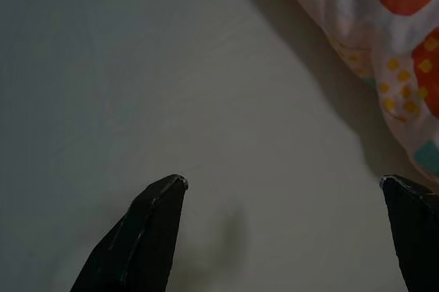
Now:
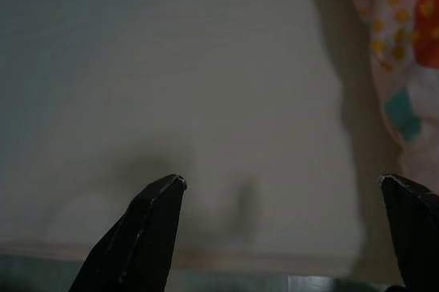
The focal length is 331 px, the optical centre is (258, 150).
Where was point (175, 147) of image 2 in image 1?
[222, 241]
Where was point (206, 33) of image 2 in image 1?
[212, 122]
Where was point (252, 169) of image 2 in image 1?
[302, 241]
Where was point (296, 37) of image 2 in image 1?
[297, 102]
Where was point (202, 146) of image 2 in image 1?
[247, 232]
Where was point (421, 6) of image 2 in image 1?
[419, 66]
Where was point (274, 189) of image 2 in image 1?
[329, 253]
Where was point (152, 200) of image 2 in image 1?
on the gripper
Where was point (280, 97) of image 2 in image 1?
[303, 163]
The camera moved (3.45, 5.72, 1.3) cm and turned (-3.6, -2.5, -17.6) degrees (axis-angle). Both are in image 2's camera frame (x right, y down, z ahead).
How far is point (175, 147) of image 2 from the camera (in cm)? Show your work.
Same point in image 1: (222, 241)
Lens distortion: small
With the camera's turn undone = (222, 241) rotated by (3.6, 2.5, 17.6) degrees = (215, 206)
Disparity in y = 206 - 147 = 59 px
Pixels from centre = 206 - 150 = 56 px
Depth = (focal length × move down - pixels from centre × move ahead) / disparity = (331 × 5.72 - 56 × 1.3) / 59 = (1893.32 - 72.8) / 59 = 1820.52 / 59 = 30.9 cm
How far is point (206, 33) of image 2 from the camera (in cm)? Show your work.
Same point in image 1: (212, 122)
Lens distortion: small
With the camera's turn undone = (212, 122) rotated by (3.6, 2.5, 17.6) degrees = (240, 91)
Disparity in y = 91 - 33 = 58 px
Pixels from centre = 91 - 150 = -59 px
Depth = (focal length × move down - pixels from centre × move ahead) / disparity = (331 × 5.72 - (-59) × 1.3) / 58 = (1893.32 - (-76.7)) / 58 = 1970.02 / 58 = 34.0 cm
